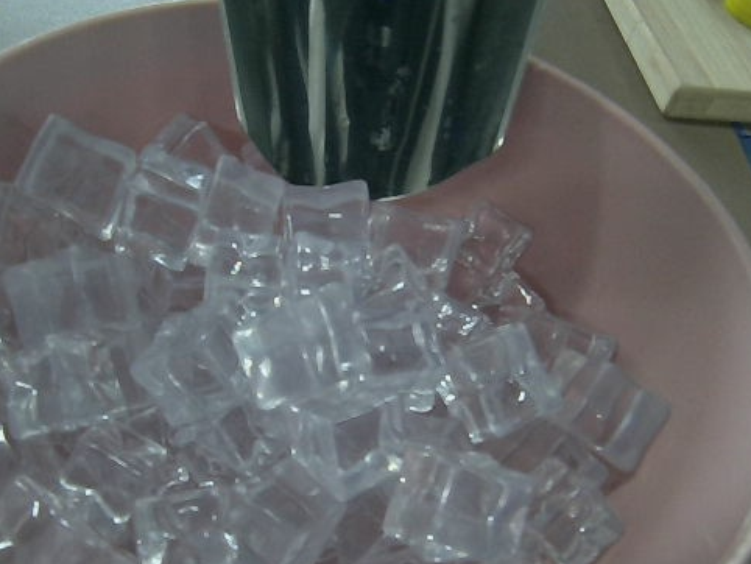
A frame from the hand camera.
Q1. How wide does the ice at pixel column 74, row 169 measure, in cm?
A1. 2.6

